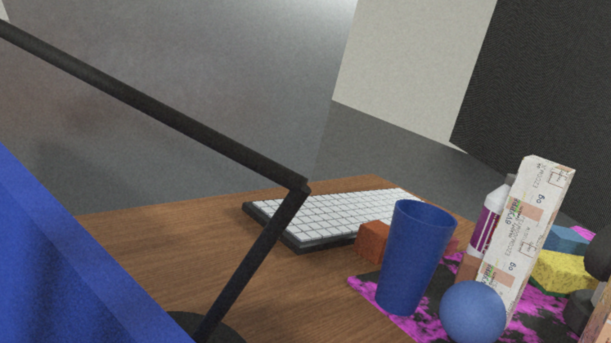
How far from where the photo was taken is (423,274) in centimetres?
48.7

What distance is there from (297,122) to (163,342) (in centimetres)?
84.3

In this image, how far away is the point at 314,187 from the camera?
835 millimetres

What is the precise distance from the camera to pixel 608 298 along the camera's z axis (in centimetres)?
46.3

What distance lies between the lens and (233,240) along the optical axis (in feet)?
1.921

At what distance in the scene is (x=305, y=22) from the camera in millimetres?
925

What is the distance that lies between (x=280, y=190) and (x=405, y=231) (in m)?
0.337

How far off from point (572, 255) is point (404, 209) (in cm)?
35.4

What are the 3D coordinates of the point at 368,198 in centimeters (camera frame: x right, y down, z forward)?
(10.7, 4.6, 79.5)

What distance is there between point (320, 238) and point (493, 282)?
0.216m

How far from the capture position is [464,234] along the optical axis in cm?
79.1

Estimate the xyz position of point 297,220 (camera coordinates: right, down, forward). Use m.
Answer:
(-0.011, 0.067, 0.643)

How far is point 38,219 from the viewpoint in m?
0.266

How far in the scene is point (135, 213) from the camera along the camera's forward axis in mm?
592

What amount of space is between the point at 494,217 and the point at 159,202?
0.556 m

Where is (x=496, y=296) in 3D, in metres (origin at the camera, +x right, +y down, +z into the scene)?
(0.191, 0.125, 0.465)

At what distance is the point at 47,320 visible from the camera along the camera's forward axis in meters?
0.260
